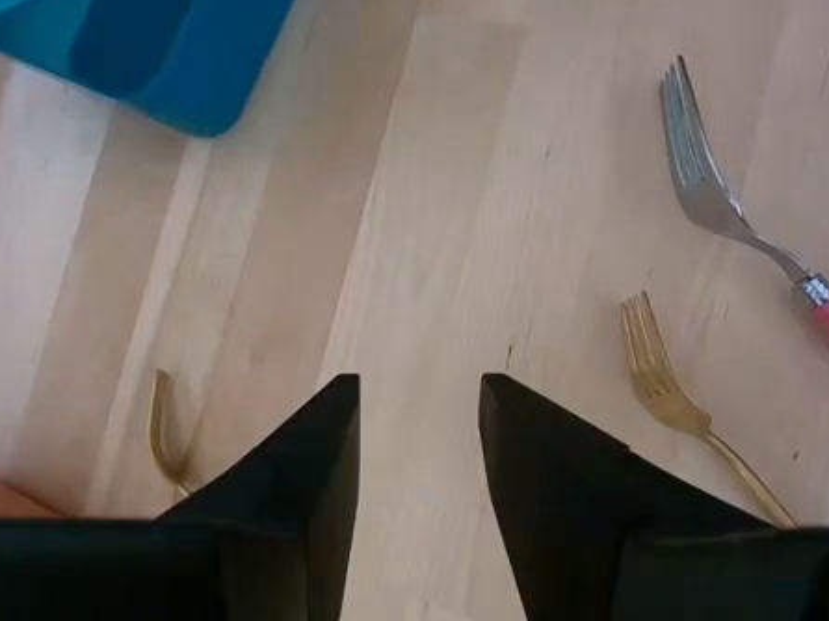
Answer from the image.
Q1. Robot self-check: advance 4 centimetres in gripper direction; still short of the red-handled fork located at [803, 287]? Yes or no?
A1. Yes.

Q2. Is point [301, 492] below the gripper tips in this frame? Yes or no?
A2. Yes.

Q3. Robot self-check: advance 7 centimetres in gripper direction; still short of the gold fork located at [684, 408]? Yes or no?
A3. Yes.

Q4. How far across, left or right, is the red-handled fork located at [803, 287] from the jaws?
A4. Compared with the fingertips, the red-handled fork located at [803, 287] sits off to the side by 14 centimetres to the right.

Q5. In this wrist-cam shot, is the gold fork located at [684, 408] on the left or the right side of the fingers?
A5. In this image, the gold fork located at [684, 408] sits on the gripper's right.

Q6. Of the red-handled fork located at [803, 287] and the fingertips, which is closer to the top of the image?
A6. The red-handled fork located at [803, 287] is closer to the top edge than the fingertips.

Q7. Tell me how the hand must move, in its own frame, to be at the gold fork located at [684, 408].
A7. In the end effector's own frame, reaching the gold fork located at [684, 408] takes a move of 10 centimetres to the right, 6 centimetres down and 9 centimetres forward.

